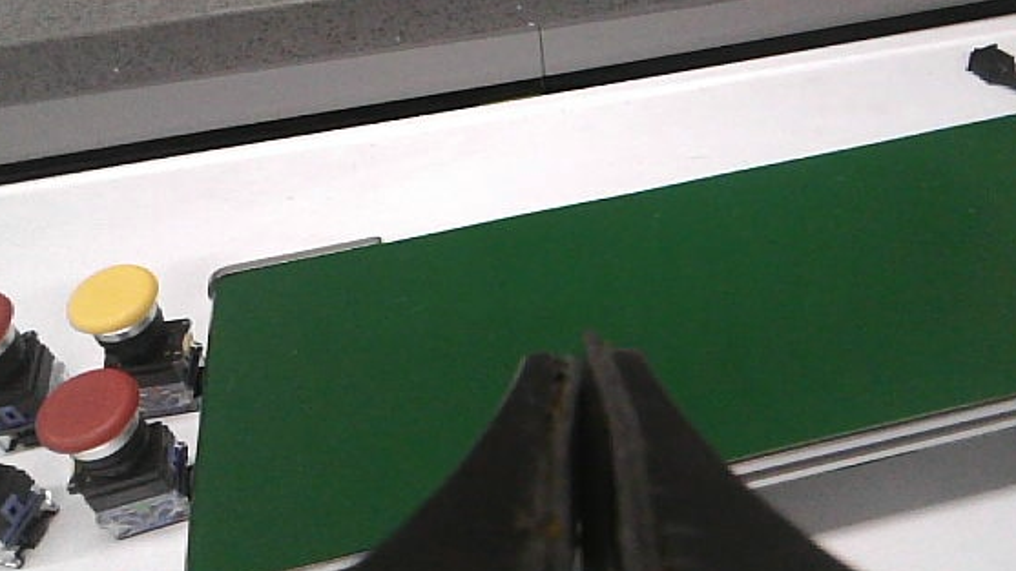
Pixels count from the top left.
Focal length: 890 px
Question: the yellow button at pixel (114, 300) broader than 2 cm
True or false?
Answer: True.

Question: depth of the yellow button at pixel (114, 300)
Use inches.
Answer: 15.5

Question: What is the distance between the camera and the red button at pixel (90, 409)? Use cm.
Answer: 35.2

